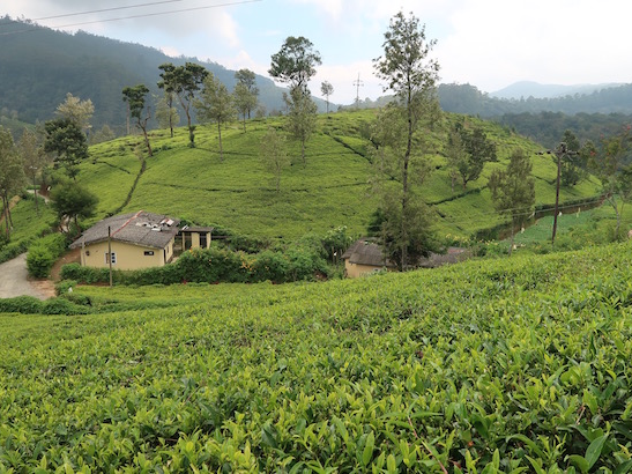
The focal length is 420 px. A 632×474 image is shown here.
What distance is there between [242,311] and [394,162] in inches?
685

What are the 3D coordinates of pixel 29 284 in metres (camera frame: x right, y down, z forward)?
(-19.02, 3.19, 28.92)

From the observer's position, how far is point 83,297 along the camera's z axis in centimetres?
2402

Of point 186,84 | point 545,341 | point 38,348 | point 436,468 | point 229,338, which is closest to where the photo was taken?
point 436,468

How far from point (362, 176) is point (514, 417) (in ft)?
163

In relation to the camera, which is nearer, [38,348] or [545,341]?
[545,341]

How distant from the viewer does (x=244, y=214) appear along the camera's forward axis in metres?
40.8

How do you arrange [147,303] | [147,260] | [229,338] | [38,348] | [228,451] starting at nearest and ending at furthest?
1. [228,451]
2. [229,338]
3. [38,348]
4. [147,303]
5. [147,260]

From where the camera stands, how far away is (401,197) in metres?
24.2

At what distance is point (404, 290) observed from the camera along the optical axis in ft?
26.9

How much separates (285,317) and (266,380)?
3319 millimetres

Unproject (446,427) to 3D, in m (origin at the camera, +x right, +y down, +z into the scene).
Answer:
(0.85, 1.23, 2.67)

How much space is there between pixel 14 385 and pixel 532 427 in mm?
7118

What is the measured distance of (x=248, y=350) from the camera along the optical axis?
558 cm

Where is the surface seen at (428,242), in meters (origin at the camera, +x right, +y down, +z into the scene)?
(7.28, 0.33, 26.72)

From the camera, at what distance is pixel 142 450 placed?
320 cm

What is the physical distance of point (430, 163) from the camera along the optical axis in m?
24.0

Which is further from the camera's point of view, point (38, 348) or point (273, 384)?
point (38, 348)

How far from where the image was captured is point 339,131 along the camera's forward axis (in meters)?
67.6

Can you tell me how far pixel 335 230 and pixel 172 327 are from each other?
28306 millimetres

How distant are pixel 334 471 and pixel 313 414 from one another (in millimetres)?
839

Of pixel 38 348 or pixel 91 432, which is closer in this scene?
pixel 91 432

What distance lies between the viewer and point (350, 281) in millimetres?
12392
